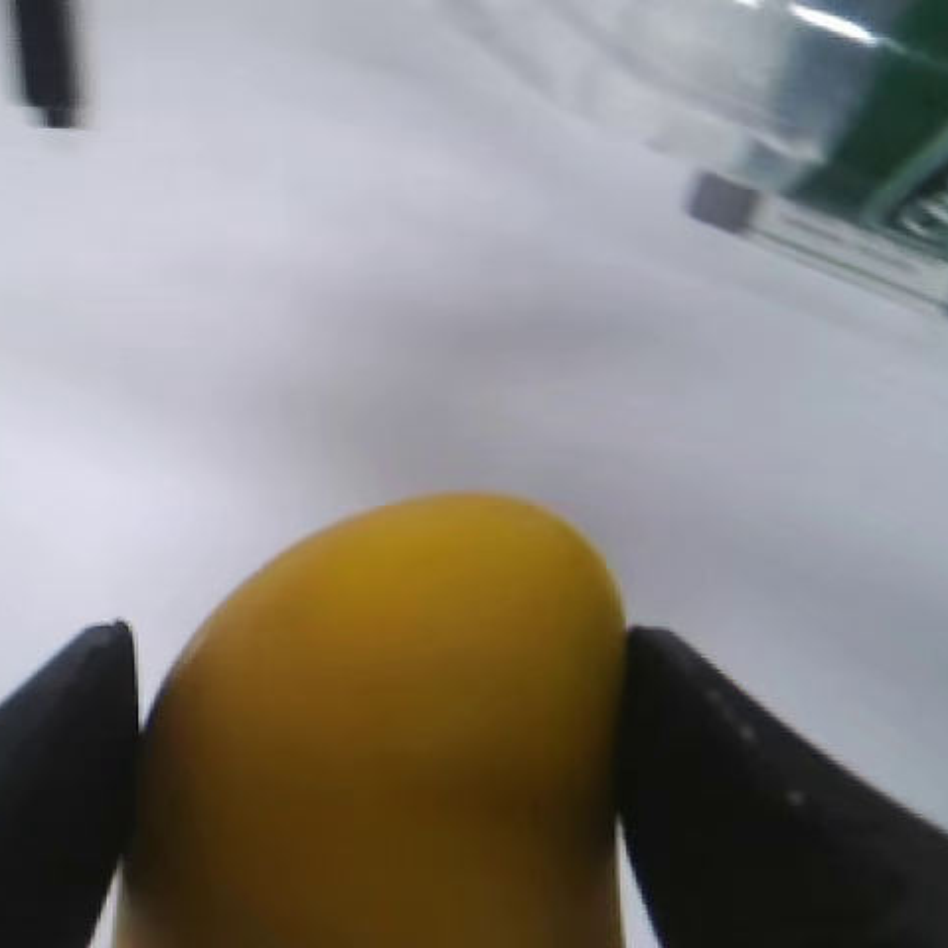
Question: How far laterally do the gripper fingers have to travel to be aligned with the bottle at pixel (842, 107)? Say it as you would aloud.
Answer: three inches right

Question: Self-check: in my camera frame, up or down to aim at the bottle at pixel (842, 107)?
Answer: up

